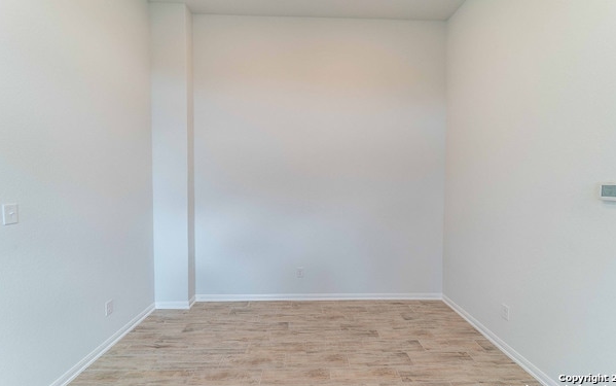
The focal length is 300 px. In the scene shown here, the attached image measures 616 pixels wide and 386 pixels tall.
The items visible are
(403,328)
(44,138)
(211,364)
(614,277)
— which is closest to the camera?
(614,277)

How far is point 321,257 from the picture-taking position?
11.3 feet

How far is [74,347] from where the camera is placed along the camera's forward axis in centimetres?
210

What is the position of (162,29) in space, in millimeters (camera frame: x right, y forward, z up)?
(-1518, 3087, 1716)

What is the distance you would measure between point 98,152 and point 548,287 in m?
3.40

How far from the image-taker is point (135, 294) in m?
2.83

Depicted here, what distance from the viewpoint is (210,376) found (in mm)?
2091

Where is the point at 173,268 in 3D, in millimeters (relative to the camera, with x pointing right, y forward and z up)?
(-1437, 3179, -801)

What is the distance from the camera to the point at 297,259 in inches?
135

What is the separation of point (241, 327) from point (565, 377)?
242 cm

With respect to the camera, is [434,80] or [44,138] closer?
[44,138]

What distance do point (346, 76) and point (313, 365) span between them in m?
2.87

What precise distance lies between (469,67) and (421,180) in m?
1.25

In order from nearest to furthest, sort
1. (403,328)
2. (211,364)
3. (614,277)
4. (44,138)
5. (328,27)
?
(614,277) < (44,138) < (211,364) < (403,328) < (328,27)

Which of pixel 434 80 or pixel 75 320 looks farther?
pixel 434 80

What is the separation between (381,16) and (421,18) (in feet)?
1.48

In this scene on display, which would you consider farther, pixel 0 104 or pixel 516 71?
pixel 516 71

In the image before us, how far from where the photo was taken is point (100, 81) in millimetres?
2356

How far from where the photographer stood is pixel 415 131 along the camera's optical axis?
3.40 meters

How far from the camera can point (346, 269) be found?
3.44 meters

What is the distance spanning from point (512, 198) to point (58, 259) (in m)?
3.28

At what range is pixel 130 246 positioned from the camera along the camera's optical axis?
274 cm

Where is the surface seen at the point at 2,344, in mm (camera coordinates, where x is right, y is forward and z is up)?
(-1636, 1605, -810)
